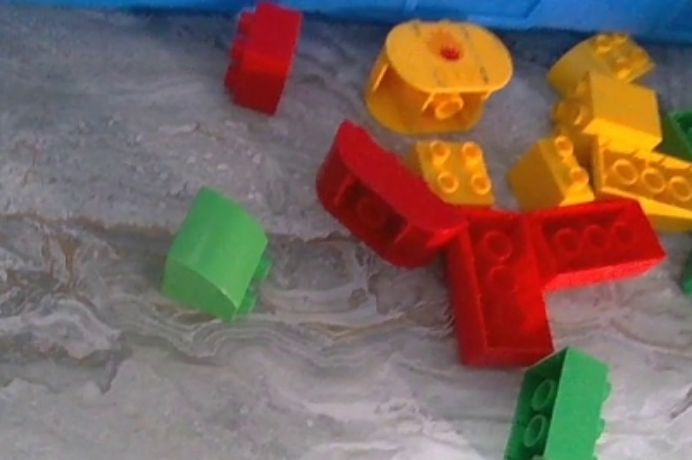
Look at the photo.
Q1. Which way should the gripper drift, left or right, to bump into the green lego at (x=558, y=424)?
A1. right

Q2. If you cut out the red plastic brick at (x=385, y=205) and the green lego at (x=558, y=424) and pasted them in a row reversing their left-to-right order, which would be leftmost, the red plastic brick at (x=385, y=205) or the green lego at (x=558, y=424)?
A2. the green lego

